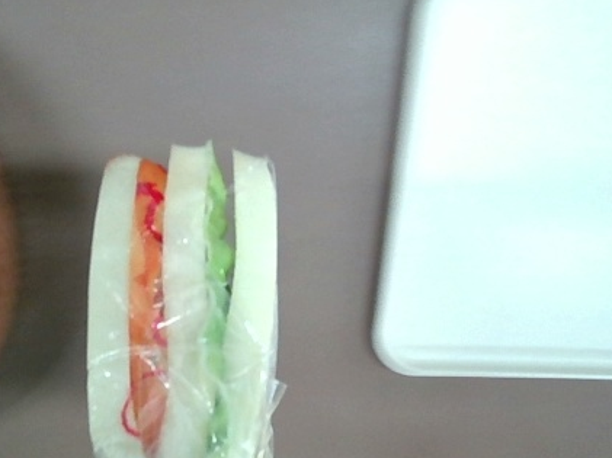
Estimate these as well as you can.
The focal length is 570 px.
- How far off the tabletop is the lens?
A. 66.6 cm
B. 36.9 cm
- B
